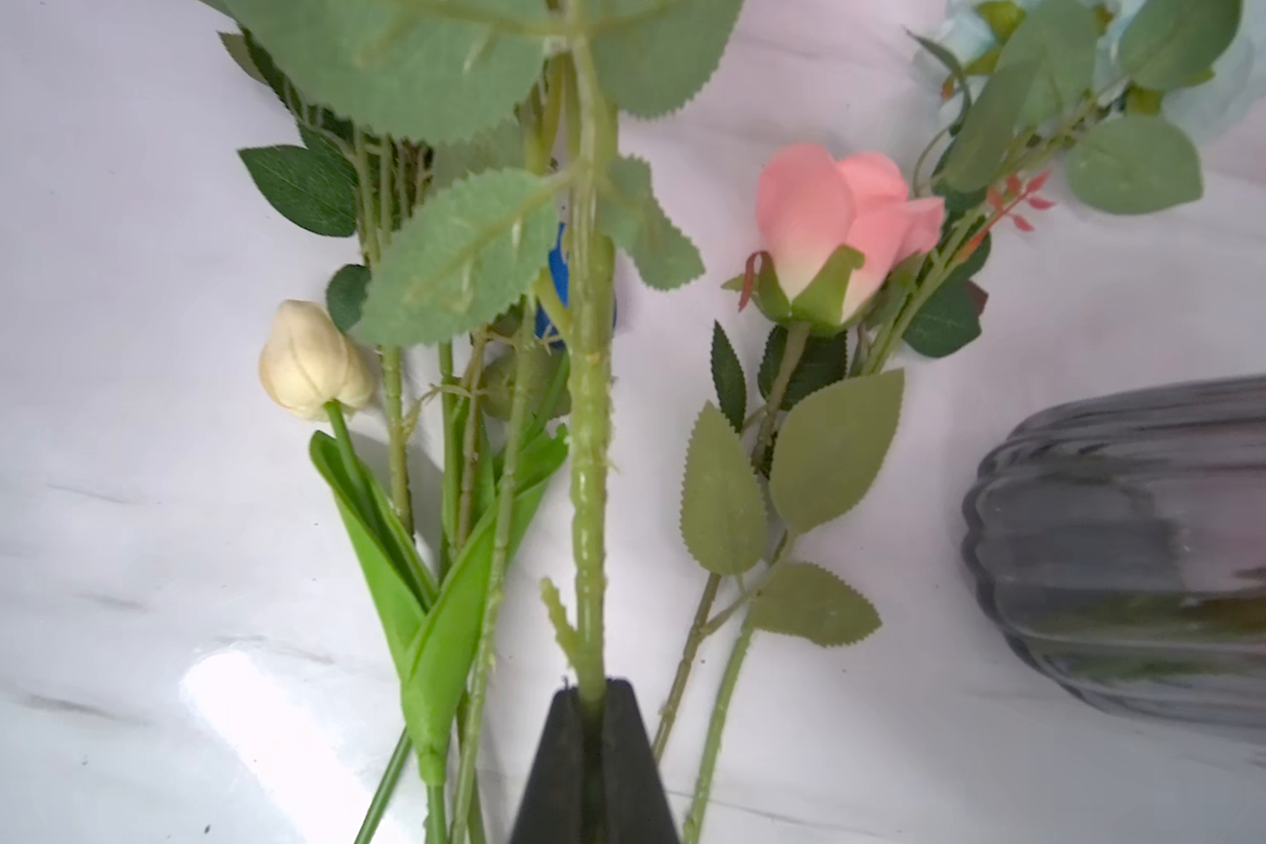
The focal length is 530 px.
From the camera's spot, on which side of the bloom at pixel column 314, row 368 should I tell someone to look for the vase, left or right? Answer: right
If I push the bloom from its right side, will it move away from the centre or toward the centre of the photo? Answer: away from the centre
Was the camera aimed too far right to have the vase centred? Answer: no
